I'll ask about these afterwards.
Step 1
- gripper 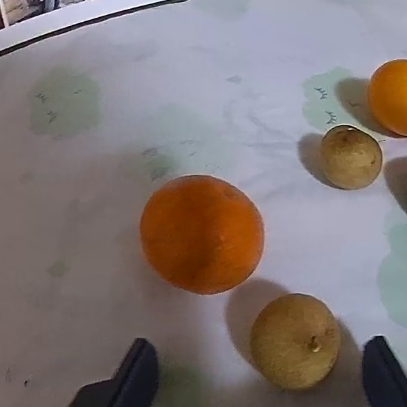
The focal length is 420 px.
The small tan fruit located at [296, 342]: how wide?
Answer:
2.6 cm
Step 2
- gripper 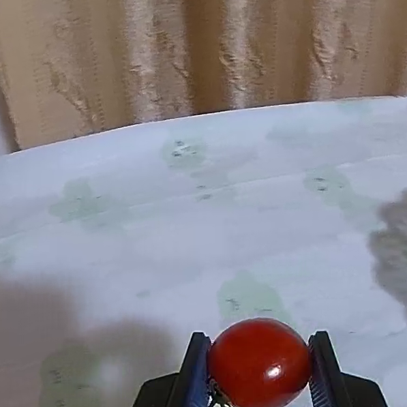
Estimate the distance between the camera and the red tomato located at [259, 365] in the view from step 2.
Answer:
10.8 cm
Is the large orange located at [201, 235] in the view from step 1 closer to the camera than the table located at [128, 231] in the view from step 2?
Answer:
yes
